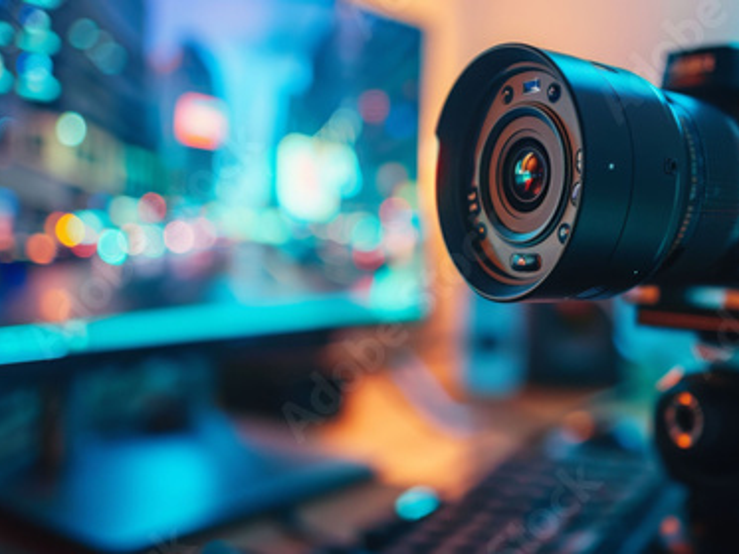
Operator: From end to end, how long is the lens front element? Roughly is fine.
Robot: ~23 mm
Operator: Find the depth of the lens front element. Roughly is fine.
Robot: ~294 mm
